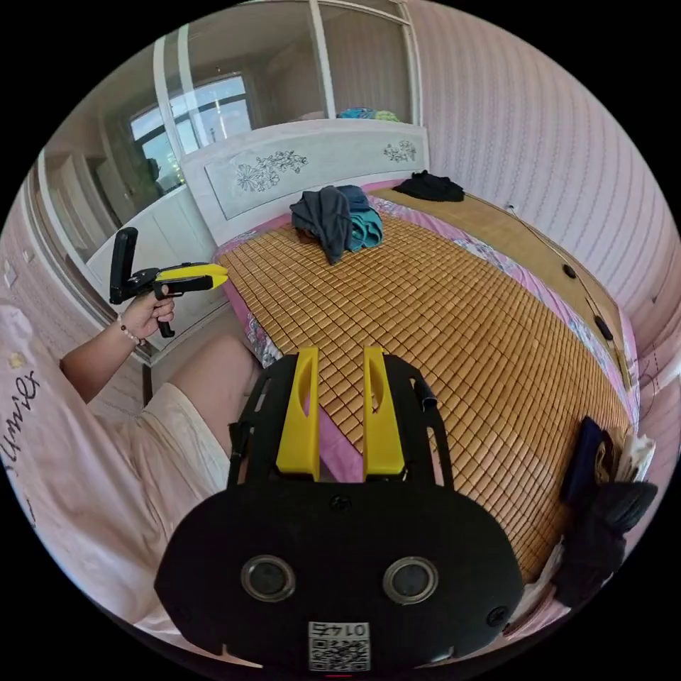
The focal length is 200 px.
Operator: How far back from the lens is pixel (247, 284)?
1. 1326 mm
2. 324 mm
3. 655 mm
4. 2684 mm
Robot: 3
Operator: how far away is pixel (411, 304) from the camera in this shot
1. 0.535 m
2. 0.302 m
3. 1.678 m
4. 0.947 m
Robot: 1
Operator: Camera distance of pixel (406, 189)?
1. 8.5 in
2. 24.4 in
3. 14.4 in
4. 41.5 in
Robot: 4
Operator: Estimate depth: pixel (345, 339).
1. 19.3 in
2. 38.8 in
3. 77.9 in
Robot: 1
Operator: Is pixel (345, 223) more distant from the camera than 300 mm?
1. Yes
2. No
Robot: 1
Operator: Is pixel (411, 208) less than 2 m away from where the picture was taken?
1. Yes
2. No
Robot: 1
